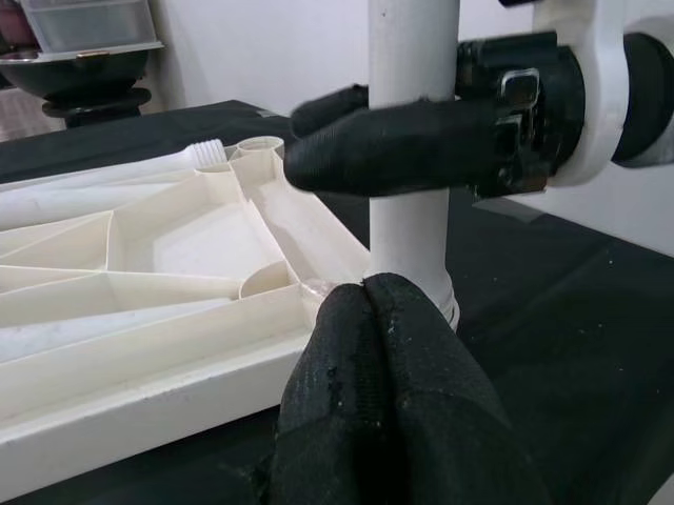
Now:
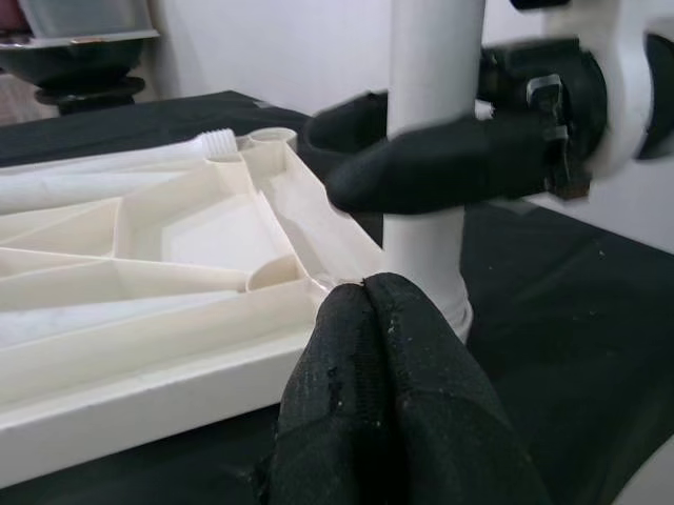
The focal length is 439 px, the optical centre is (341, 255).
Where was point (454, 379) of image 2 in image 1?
on the gripper
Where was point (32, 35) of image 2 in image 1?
[39, 49]
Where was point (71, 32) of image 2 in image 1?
[77, 45]
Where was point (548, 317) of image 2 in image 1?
[554, 330]
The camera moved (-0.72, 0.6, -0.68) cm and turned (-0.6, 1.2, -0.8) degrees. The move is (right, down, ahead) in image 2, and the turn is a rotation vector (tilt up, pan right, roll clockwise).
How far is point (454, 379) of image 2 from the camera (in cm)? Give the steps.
Same point in image 1: it moves with the camera, so can't triangulate
Estimated depth: about 6.3 cm
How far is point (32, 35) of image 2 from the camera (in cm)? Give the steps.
Same point in image 1: (39, 49)
Lens distortion: small
With the camera's turn undone = (39, 49) rotated by (0.6, -1.2, 0.8) degrees = (27, 36)
Shift in x = 27 - 32 = -5 px, too small to triangulate
Estimated depth: about 95.6 cm
